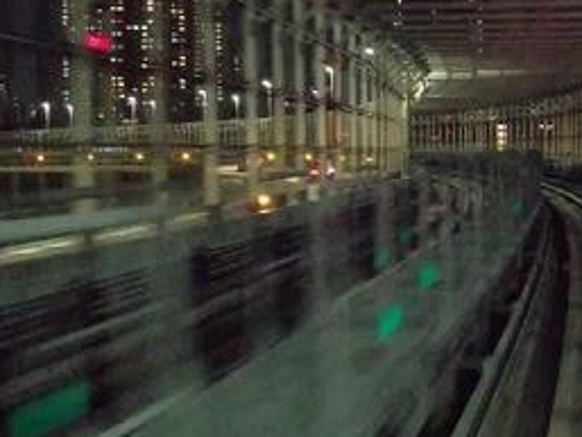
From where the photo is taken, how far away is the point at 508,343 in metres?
8.11

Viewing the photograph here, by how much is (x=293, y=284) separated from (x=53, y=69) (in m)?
3.22

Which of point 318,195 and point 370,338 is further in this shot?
point 318,195

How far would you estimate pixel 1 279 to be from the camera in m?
7.48

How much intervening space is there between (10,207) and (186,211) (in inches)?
125

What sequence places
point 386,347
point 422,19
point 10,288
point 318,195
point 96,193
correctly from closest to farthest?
point 386,347, point 10,288, point 96,193, point 318,195, point 422,19

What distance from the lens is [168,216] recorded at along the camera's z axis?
1067cm

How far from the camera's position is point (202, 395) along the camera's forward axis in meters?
4.73

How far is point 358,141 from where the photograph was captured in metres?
21.4

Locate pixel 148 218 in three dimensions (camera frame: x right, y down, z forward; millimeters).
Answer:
(-1498, -14, 10162)

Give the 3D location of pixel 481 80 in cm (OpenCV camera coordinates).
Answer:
(719, -523, 3376)

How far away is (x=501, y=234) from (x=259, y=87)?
4.78 m

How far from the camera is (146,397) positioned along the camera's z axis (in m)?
5.97

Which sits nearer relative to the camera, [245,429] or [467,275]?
[245,429]

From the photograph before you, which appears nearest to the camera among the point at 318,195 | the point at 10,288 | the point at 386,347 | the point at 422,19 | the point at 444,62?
the point at 386,347

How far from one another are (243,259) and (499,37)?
1317cm

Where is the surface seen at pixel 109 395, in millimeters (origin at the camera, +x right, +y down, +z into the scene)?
(-1103, 1091, 6028)

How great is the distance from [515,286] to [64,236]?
17.3 feet

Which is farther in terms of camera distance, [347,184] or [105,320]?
[347,184]

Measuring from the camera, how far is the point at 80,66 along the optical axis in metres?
9.23

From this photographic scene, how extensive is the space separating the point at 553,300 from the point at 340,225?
323 cm

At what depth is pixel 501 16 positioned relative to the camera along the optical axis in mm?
18632

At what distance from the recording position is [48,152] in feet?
28.6
